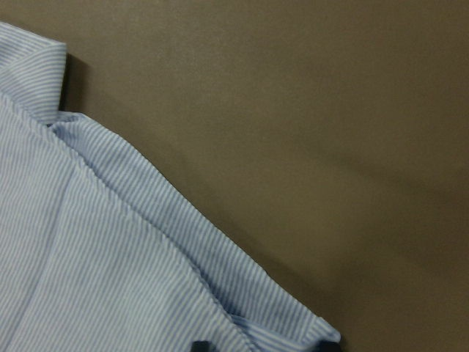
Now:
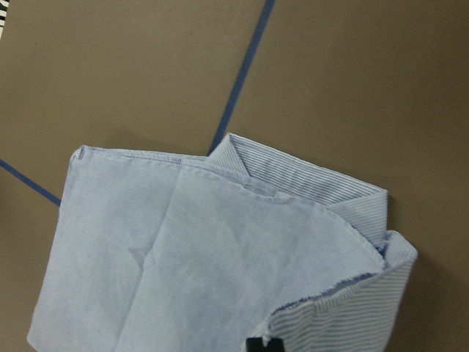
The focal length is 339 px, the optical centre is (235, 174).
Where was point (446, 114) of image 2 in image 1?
out of view
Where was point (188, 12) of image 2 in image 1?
out of view
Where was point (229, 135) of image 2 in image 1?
out of view
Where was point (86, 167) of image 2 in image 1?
out of view
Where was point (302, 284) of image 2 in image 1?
out of view
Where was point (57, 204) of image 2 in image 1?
out of view
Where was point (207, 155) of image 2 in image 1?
out of view
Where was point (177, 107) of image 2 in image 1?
out of view
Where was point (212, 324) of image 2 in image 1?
out of view
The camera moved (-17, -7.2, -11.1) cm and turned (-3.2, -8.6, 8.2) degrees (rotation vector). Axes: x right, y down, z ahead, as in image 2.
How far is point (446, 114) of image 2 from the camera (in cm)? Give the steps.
Match in image 1: out of view, so can't triangulate
Estimated depth ≈ 28.6 cm
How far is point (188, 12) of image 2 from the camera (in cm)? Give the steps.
Match in image 1: out of view, so can't triangulate
Estimated depth ≈ 37.8 cm
